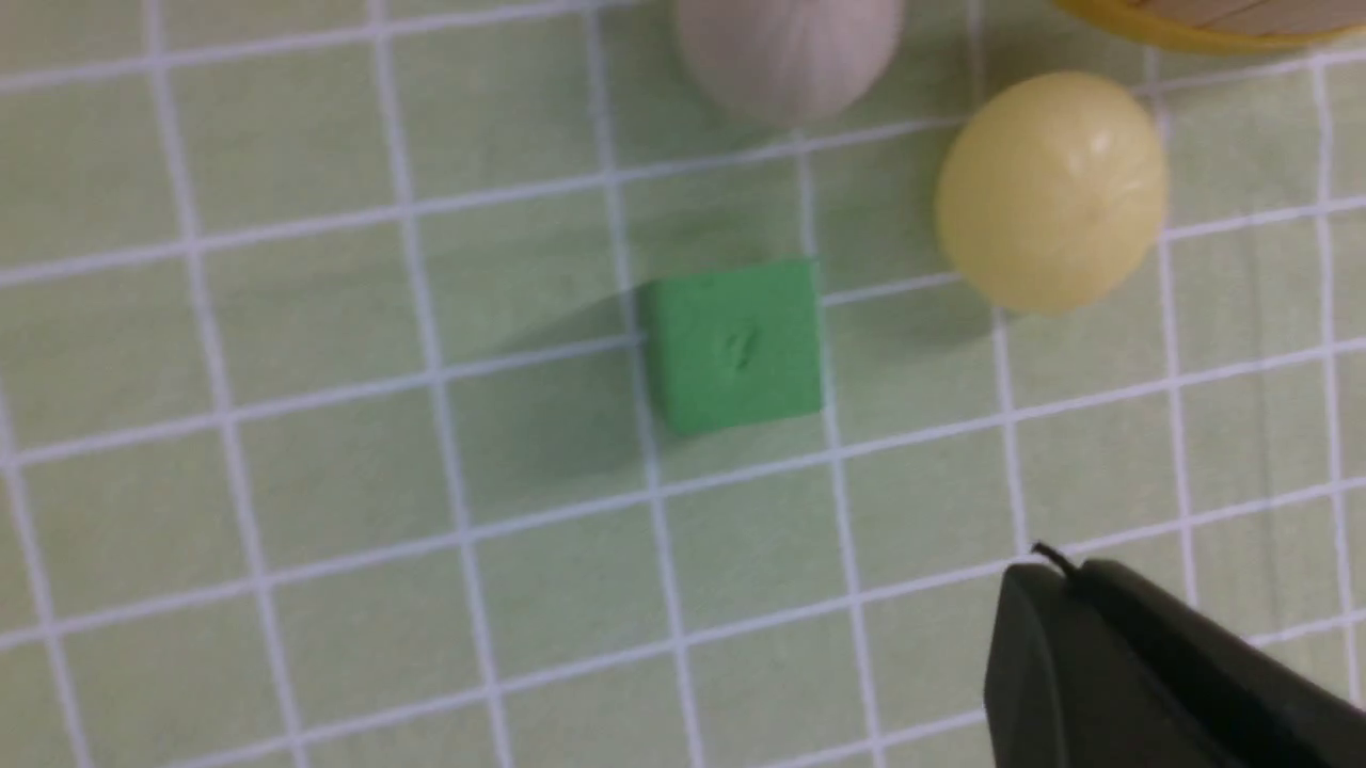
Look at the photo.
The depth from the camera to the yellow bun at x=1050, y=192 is 9 in.
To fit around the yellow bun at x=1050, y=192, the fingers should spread 2 in.
